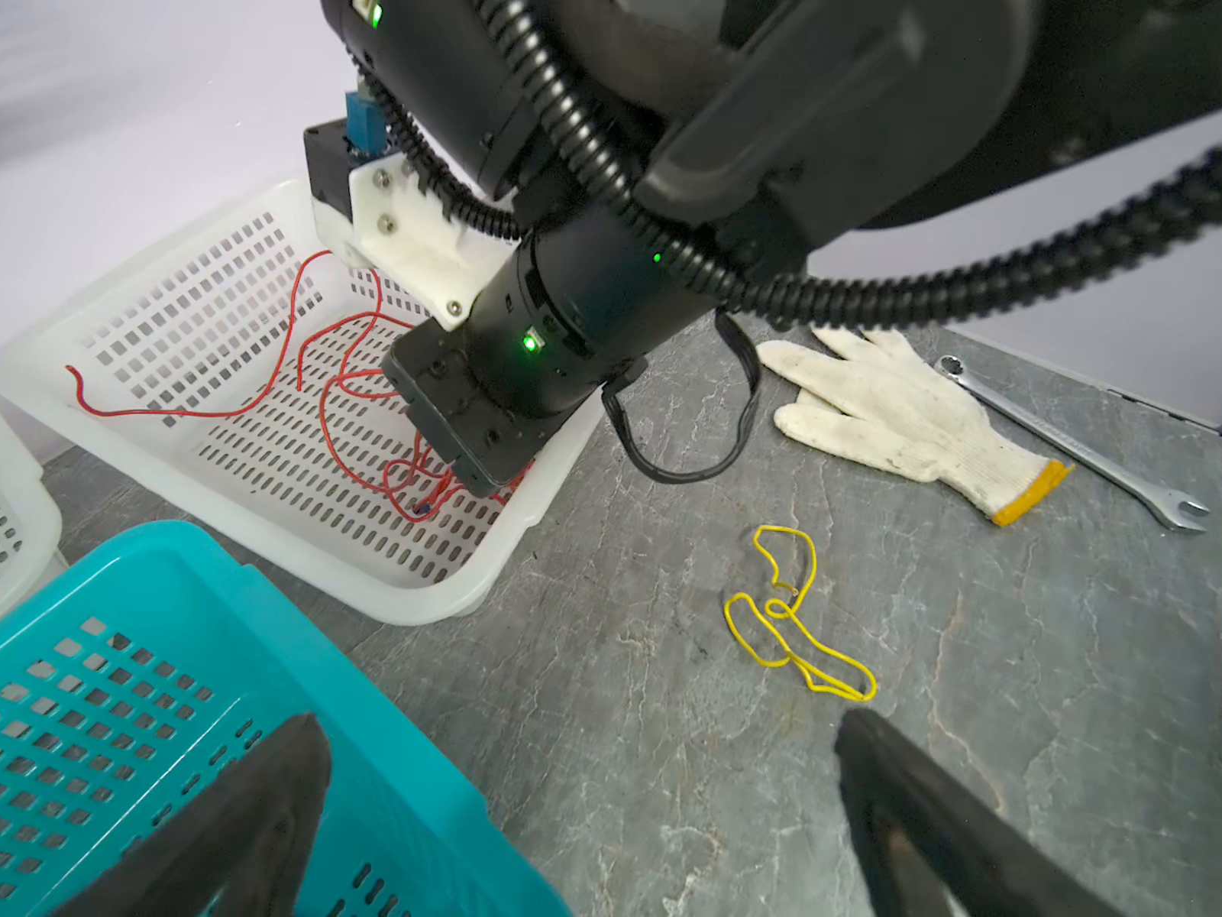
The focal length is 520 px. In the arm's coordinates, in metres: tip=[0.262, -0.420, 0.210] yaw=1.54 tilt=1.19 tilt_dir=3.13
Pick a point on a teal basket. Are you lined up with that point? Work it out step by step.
Teal basket: pixel (168, 539)
Where the gripper would land if it went straight down: (588, 861)
Error right in the image ≈ -0.178 m
Error up in the image ≈ 0.101 m
Image right, in the arm's axes = (cos(yaw), sin(yaw)) = (cos(1.54), sin(1.54)) = (0.031, 1.000)
Image up, in the arm's axes = (-sin(yaw), cos(yaw)) = (-1.000, 0.031)
Move = error right · image right + error up · image up = -0.178 · (0.031, 1.000) + 0.101 · (-1.000, 0.031) = (-0.107, -0.175) m
Goal = tip + move = (0.262, -0.420) + (-0.107, -0.175) = (0.155, -0.595) m
Distance to move = √((-0.107)² + (-0.175)²) = 0.205 m
Lined up (within 0.02 m)? 0.205 ≥ 0.02, so no
